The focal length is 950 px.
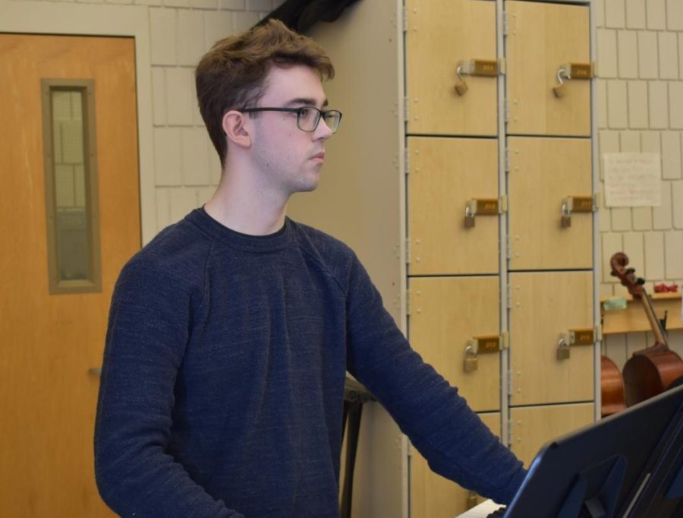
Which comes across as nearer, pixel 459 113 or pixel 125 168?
pixel 459 113

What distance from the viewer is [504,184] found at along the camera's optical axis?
328 centimetres

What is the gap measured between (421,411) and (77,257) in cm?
255

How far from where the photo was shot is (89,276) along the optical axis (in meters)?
3.89

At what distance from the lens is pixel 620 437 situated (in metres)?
1.09

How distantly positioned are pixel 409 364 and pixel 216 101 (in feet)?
1.87

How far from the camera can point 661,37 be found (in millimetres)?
4586

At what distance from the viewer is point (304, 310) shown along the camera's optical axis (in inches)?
63.4

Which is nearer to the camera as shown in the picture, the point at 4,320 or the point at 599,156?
the point at 4,320

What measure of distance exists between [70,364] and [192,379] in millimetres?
2522

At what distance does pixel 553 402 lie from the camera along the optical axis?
11.1ft

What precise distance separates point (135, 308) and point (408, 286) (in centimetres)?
181

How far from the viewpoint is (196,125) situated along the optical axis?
13.2 feet

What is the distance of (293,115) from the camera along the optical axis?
1583mm

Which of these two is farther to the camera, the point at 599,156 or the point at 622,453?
the point at 599,156

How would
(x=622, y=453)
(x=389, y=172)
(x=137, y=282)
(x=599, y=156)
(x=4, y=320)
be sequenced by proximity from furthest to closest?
(x=599, y=156) > (x=4, y=320) > (x=389, y=172) > (x=137, y=282) > (x=622, y=453)

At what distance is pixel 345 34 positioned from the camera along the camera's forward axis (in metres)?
3.51

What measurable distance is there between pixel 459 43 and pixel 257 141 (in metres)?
1.78

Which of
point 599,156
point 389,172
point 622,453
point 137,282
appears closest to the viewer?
point 622,453

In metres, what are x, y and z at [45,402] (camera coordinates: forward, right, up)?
(3.80, -1.18, -0.58)

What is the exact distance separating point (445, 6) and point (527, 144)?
1.81 feet

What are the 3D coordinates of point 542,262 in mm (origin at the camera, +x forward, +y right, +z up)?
(3350, 707, -12)

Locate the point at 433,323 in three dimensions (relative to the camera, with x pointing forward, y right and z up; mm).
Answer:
(3193, 309, -218)
